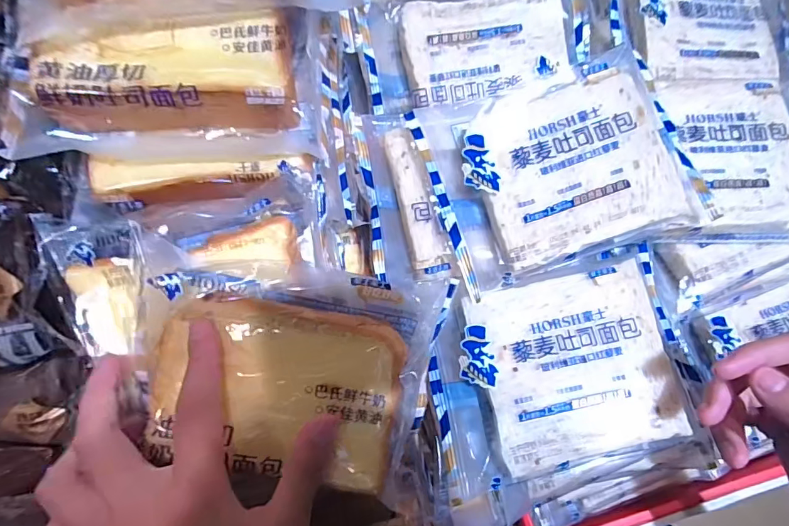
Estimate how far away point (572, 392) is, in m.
0.23
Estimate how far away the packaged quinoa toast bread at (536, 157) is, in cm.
24.4
